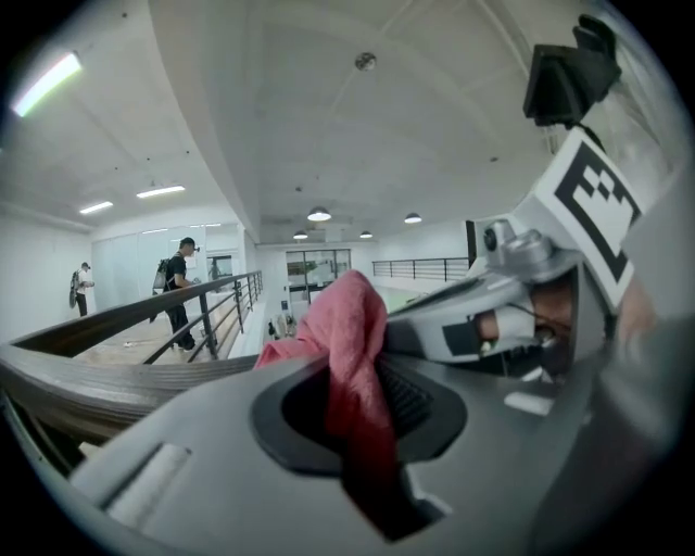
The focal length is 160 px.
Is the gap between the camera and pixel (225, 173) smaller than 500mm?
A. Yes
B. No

B

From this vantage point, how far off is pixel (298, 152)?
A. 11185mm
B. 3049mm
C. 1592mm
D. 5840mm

B

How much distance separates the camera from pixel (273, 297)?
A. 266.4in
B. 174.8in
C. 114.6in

A

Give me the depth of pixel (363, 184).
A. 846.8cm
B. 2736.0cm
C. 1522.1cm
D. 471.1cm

D

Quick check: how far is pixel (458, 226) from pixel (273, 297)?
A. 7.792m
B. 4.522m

A

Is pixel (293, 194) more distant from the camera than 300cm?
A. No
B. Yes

B

